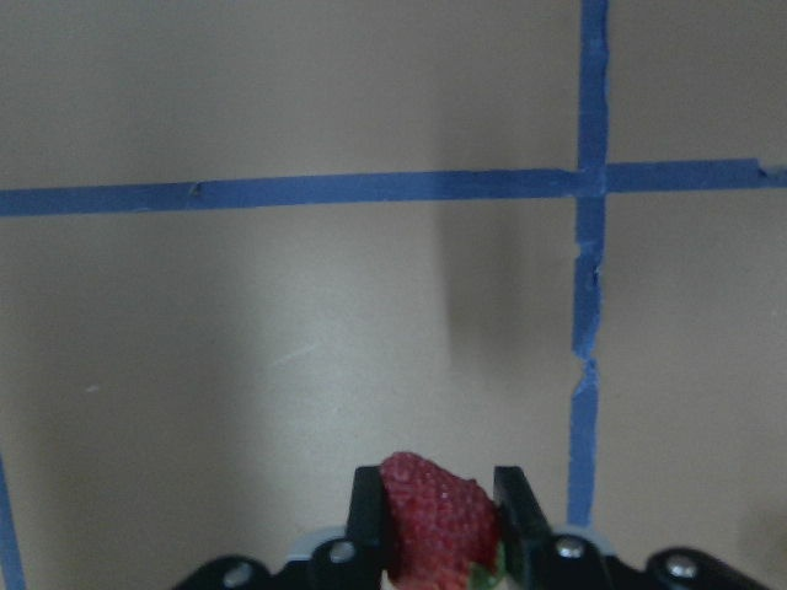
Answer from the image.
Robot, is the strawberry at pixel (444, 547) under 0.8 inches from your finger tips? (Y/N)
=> N
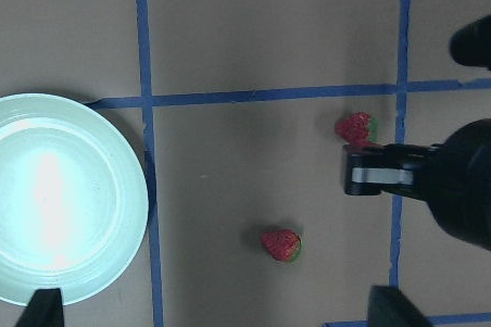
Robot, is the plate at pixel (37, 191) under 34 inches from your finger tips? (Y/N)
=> Y
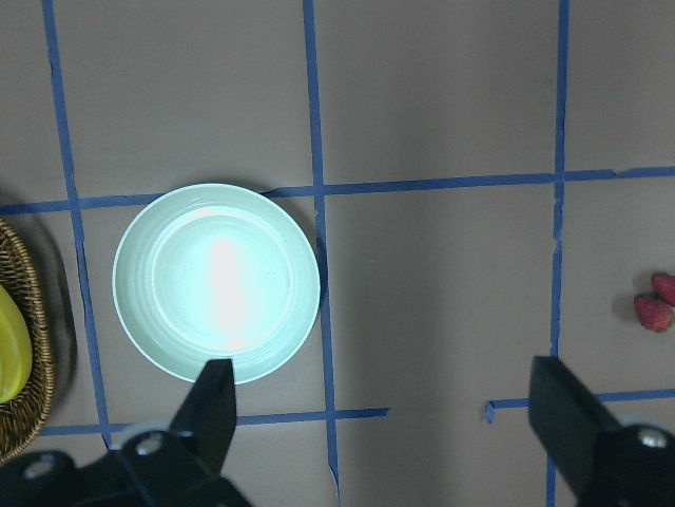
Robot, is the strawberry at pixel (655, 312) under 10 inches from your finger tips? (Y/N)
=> N
